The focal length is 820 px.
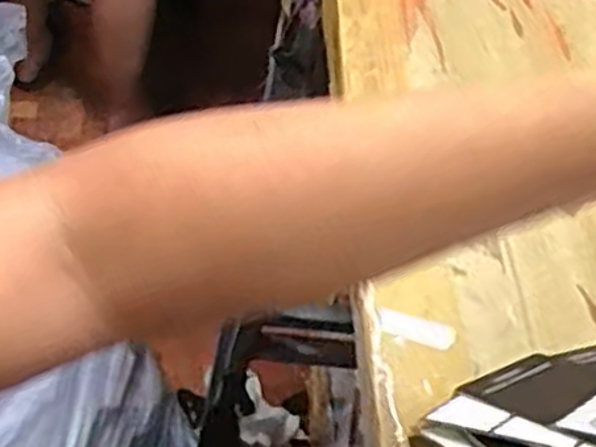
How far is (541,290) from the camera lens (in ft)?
1.435

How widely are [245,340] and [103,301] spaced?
733 millimetres

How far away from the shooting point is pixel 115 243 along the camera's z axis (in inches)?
10.04

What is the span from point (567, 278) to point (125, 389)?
741 millimetres

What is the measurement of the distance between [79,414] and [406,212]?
30.43 inches

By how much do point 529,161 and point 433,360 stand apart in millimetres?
164

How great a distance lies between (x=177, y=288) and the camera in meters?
0.271

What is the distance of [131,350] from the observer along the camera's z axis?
41.99 inches

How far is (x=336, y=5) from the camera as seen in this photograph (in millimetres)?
539

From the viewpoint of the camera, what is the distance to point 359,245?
279 mm

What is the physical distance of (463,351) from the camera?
1.349ft

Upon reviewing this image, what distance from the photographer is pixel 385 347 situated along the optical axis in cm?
40.5

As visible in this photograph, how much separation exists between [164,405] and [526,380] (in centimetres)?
83.9

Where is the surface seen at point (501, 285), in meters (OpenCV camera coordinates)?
(0.099, 0.030, 0.435)

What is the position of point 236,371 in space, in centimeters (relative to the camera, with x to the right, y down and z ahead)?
(-7.9, 18.2, 102.9)

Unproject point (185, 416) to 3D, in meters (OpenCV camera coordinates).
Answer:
(-0.169, 0.284, 1.219)

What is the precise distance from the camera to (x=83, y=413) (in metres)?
0.964

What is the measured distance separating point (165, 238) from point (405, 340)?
0.598 feet
